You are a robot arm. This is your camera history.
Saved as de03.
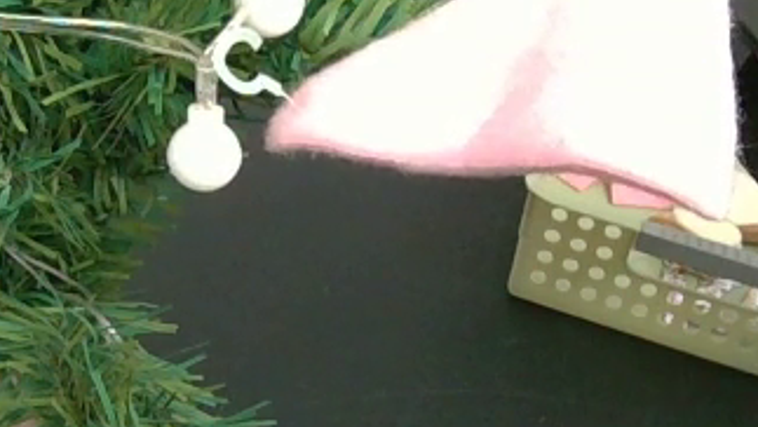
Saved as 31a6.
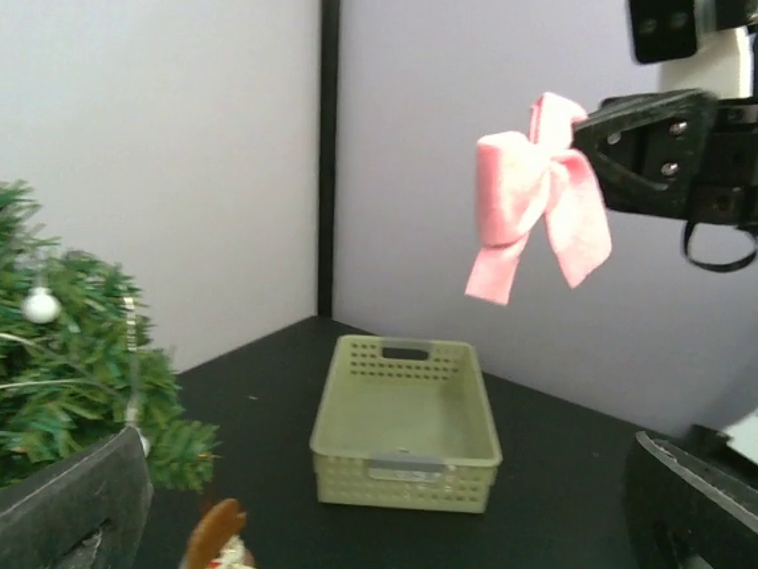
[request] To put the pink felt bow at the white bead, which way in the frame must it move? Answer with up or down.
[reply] Down.
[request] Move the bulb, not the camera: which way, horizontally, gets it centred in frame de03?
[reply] Right.
